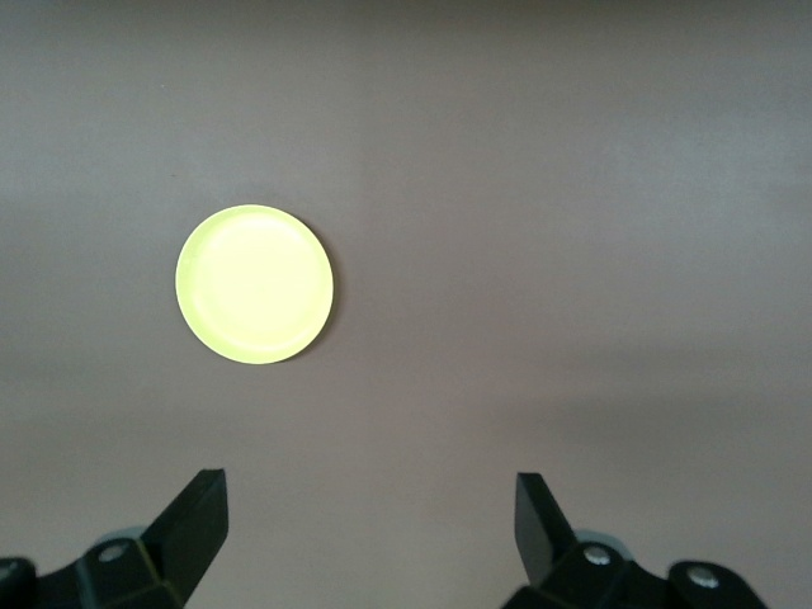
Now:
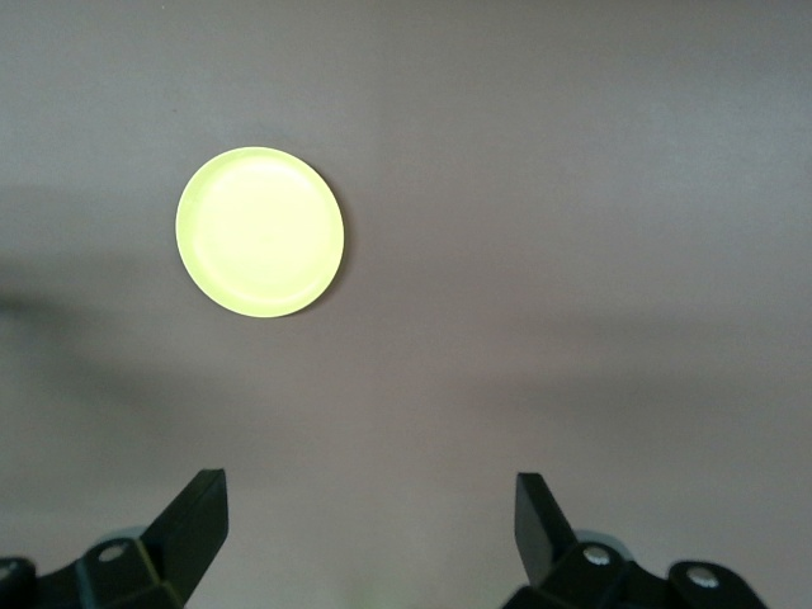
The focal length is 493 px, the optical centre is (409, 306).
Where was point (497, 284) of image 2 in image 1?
[482, 322]
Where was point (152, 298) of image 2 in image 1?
[155, 350]
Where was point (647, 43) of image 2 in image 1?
[607, 93]
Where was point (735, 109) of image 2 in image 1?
[694, 148]
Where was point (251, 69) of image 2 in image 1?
[243, 134]
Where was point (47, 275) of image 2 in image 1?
[56, 333]
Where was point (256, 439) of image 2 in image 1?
[257, 484]
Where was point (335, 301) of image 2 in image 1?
[328, 345]
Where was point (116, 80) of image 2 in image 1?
[120, 151]
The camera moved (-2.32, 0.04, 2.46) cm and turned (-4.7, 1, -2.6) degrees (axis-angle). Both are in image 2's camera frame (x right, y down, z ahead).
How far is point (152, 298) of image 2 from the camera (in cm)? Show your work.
Same point in image 1: (155, 350)
Lens distortion: small
With the camera's turn undone = (155, 350) rotated by (4.7, -1, 2.6) degrees = (144, 298)
Disparity in x = 144 - 152 = -8 px, too small to triangulate
Estimated depth ≈ 56.8 cm
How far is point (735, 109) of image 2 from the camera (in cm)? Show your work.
Same point in image 1: (694, 148)
Lens distortion: small
With the camera's turn undone = (694, 148) rotated by (4.7, -1, 2.6) degrees = (699, 117)
Disparity in x = 699 - 735 = -36 px
Pixels from centre = 699 - 409 = 290 px
Depth = (focal length * move right - pixels from centre * move ahead) / disparity = (493 * (-2.32) - 290 * 2.46) / (-36) = (-1143.76 - 713.4) / (-36) = -1857.16 / (-36) = 51.6 cm
